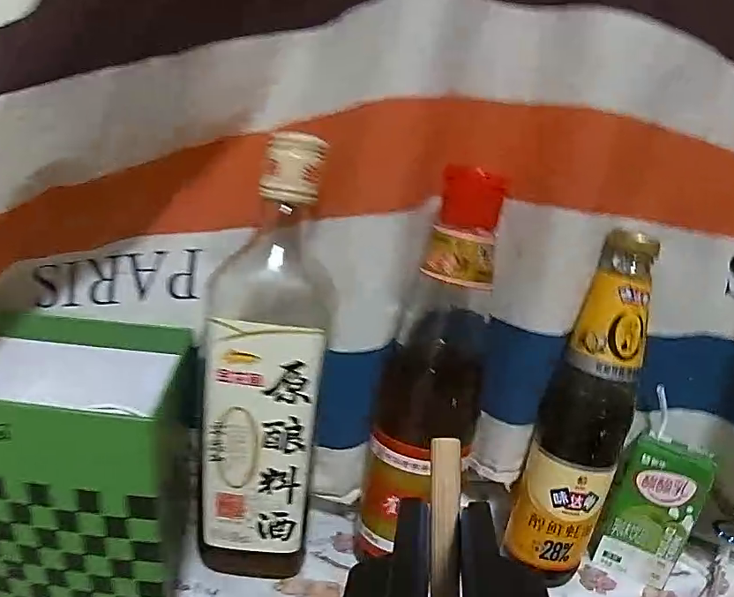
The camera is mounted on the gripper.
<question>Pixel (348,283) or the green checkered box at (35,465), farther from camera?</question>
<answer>pixel (348,283)</answer>
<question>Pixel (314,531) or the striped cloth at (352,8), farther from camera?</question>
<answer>pixel (314,531)</answer>
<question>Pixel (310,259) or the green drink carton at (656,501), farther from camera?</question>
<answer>the green drink carton at (656,501)</answer>
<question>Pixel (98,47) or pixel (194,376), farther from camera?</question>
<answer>pixel (194,376)</answer>
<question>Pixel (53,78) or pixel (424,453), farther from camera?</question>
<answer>pixel (424,453)</answer>
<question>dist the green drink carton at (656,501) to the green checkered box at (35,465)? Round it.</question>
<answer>0.39 metres</answer>
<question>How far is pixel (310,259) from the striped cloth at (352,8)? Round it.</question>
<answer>0.16 metres</answer>
